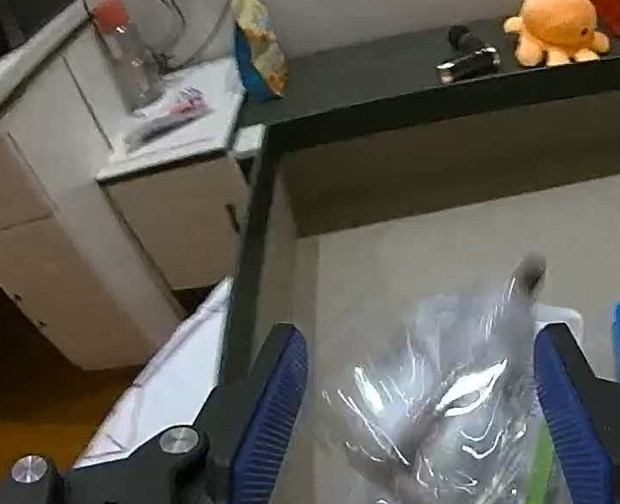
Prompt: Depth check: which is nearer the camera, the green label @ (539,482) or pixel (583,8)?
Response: The nearer one is the green label @ (539,482).

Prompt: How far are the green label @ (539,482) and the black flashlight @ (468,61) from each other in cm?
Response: That's roughly 91.4 centimetres.

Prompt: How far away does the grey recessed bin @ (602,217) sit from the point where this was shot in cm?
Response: The depth is 22.0 centimetres.

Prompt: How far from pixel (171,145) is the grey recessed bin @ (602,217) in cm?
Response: Roughly 89.5 centimetres in a straight line.

